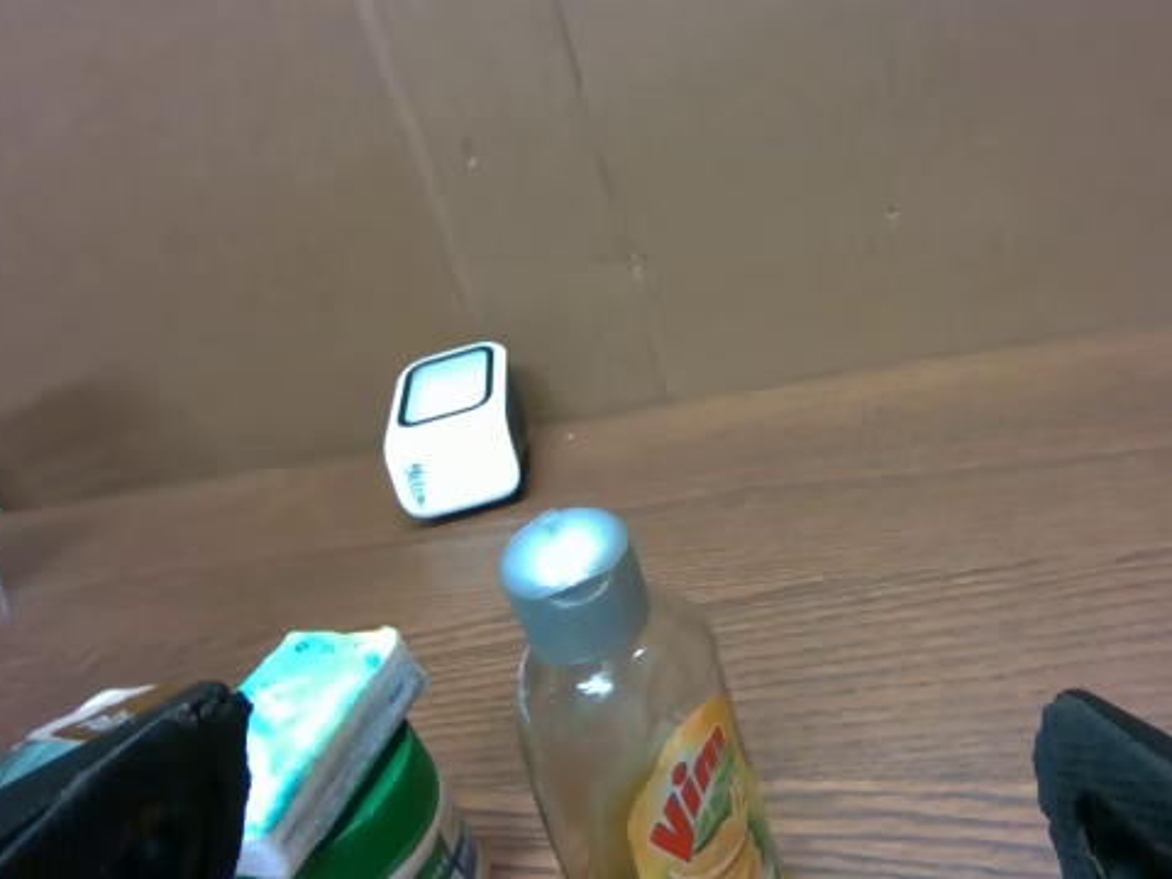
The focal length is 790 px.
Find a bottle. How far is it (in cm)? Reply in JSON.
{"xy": [631, 743], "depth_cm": 18.6}
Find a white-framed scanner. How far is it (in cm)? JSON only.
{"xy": [457, 418], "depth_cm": 55.6}
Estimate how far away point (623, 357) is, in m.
0.65
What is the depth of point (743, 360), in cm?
63.0
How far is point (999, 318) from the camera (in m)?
0.57
